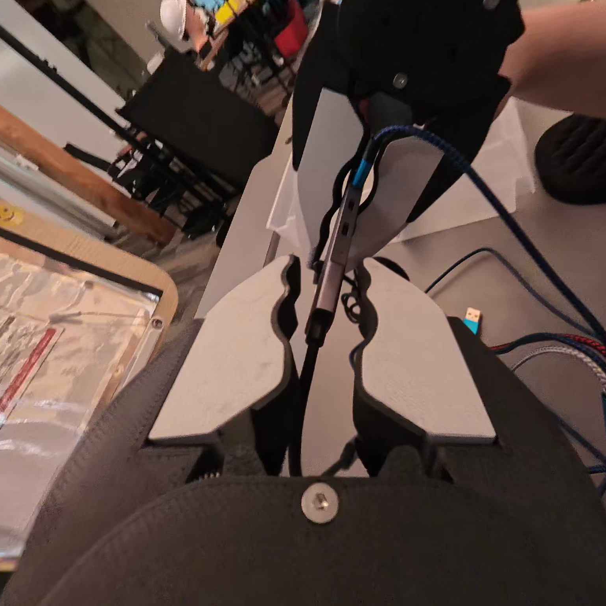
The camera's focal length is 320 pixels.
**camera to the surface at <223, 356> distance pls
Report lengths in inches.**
The camera is 3.3 inches from the surface at <223, 356>.

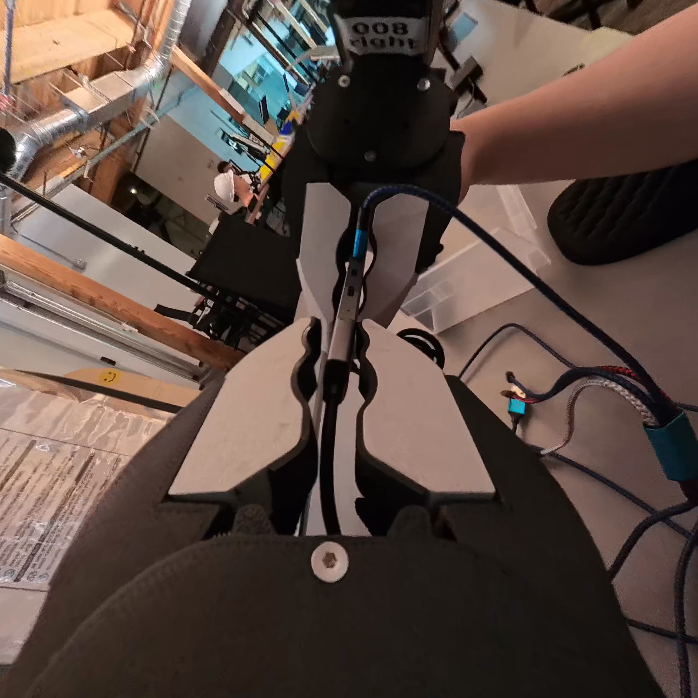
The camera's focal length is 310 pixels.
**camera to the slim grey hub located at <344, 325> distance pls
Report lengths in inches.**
The camera is 4.7 inches from the slim grey hub located at <344, 325>.

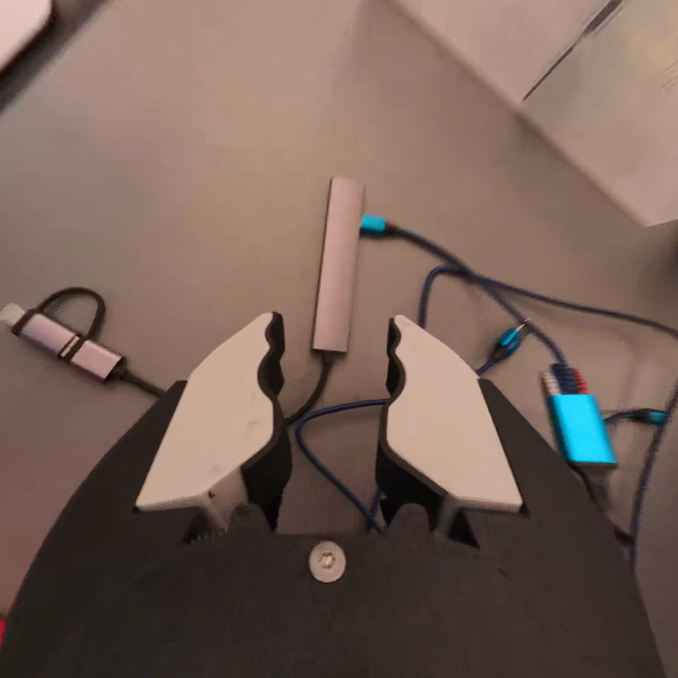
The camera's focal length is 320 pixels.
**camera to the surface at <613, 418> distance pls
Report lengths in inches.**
The camera is 8.6 inches from the surface at <613, 418>.

